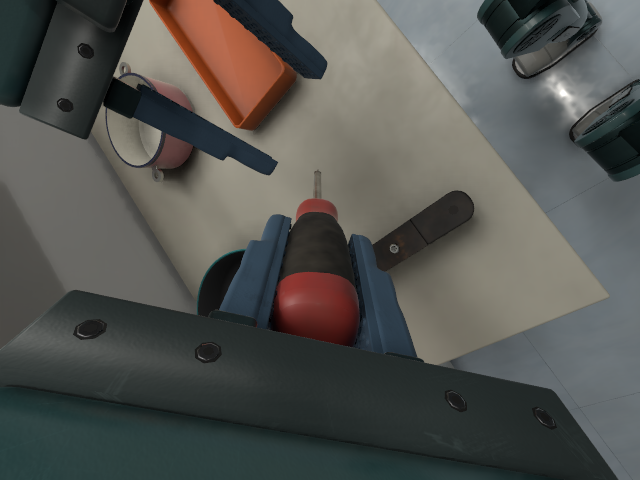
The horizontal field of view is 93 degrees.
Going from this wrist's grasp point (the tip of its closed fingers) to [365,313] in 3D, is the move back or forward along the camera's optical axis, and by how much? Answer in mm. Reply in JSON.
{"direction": "back", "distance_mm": 53}

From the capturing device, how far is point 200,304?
42.0cm

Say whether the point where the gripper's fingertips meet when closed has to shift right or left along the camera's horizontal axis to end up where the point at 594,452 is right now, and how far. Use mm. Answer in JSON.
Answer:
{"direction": "right", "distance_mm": 56}

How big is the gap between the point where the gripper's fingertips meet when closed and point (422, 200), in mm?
190

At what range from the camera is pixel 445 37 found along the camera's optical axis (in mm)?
961

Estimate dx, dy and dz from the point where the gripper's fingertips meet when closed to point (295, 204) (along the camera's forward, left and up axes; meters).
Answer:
(0.218, 0.029, 0.045)

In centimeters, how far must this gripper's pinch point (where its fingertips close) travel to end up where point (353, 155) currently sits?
20.2

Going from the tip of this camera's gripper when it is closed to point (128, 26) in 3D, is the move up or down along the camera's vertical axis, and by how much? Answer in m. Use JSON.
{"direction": "up", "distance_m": 0.079}

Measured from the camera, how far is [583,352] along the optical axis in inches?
37.69

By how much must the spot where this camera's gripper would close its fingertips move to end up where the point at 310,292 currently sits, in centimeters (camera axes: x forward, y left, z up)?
(-6.0, 0.1, -1.5)

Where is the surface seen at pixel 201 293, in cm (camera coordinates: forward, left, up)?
(41.4, 16.3, -7.3)

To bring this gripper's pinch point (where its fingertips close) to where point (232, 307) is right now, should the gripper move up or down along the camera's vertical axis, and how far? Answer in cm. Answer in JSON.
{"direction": "down", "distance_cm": 1.8}

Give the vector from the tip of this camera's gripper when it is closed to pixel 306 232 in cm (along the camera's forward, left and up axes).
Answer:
(-2.4, 0.4, 0.4)

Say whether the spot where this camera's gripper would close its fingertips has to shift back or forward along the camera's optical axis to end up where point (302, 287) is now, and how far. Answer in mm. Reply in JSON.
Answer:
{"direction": "back", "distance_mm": 59}

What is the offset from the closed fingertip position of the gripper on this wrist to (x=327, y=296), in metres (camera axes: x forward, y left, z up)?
(-0.060, -0.004, -0.016)

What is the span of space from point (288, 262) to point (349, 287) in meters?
0.025

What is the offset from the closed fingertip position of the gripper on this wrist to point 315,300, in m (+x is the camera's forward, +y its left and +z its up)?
(-0.061, 0.000, -0.017)

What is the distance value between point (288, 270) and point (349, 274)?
0.86 inches

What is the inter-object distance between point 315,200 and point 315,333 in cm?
9.3

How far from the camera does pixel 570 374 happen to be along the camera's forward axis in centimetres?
98.4
